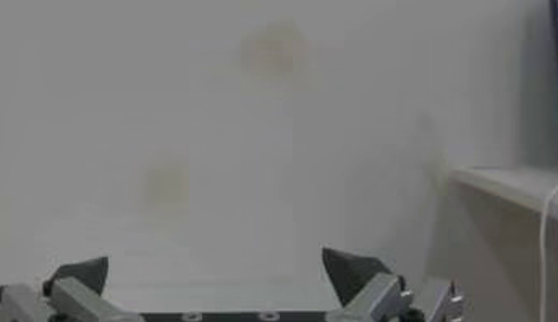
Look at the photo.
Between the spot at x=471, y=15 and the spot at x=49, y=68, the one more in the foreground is the spot at x=49, y=68.
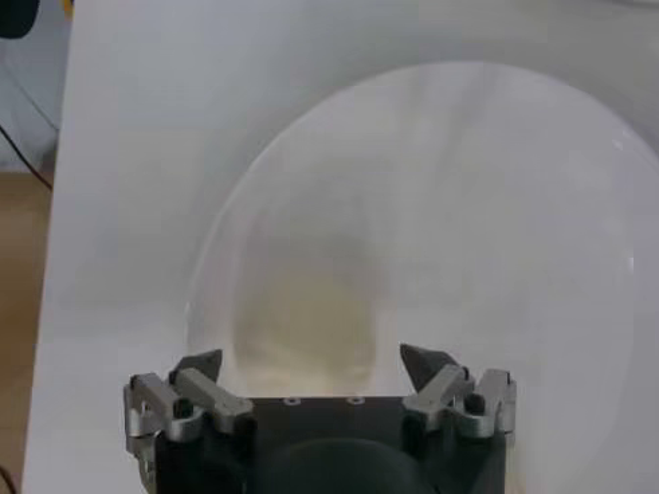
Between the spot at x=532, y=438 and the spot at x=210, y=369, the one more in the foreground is the spot at x=210, y=369.
